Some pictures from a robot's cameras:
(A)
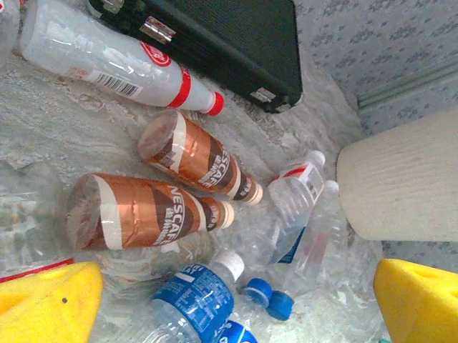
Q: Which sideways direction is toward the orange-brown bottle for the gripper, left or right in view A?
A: Left.
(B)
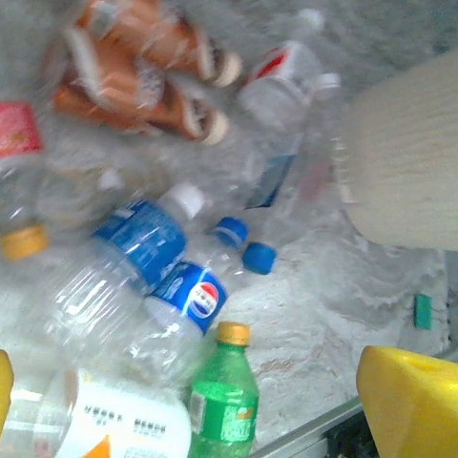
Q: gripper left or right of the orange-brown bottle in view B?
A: Right.
